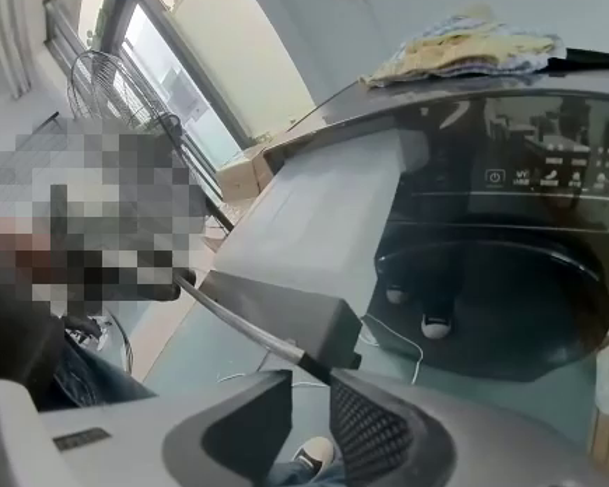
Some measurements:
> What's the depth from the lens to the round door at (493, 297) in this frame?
Looks like 9.6 inches.
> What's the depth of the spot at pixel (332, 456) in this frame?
Looks like 22.0 inches.
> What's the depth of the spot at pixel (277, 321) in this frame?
Looks like 4.9 inches.
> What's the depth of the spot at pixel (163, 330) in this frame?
Looks like 67.7 inches.
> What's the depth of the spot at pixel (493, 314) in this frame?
Looks like 10.9 inches.
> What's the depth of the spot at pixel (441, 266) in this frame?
Looks like 10.0 inches.
